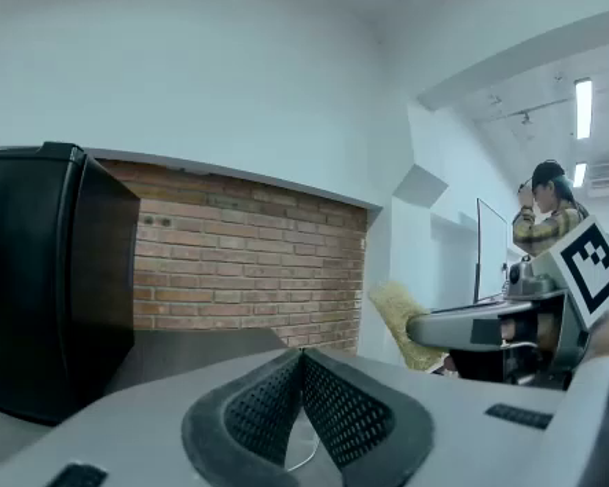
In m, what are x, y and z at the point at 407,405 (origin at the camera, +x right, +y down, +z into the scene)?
(0.034, 0.052, 0.053)

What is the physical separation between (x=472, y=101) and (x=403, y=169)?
2195 mm

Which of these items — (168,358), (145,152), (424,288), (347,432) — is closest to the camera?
(347,432)

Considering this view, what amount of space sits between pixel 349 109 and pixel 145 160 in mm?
1084

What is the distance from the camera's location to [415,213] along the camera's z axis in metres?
1.218

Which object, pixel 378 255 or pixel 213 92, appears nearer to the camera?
pixel 213 92

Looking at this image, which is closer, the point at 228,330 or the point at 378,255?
the point at 228,330

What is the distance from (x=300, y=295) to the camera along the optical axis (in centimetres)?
102.6

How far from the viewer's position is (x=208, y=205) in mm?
834

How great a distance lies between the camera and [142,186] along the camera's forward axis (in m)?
0.702

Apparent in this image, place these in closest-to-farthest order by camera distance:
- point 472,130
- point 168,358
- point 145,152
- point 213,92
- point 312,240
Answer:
point 168,358, point 145,152, point 213,92, point 312,240, point 472,130

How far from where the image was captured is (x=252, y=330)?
87.0cm

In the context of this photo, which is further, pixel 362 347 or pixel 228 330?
pixel 362 347

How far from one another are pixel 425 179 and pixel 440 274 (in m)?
0.792

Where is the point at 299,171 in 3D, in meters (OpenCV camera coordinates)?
(-0.024, -0.324, 0.899)

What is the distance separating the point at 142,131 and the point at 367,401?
0.939 metres

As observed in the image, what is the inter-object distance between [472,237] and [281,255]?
198.4cm

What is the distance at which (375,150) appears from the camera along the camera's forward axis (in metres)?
1.164

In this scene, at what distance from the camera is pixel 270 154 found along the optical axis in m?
0.832

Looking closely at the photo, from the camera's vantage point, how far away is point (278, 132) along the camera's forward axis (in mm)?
856

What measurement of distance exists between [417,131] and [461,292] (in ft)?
4.795

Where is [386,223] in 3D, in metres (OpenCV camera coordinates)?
(0.469, -0.114, 1.133)

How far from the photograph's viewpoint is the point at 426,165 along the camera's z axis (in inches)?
41.52
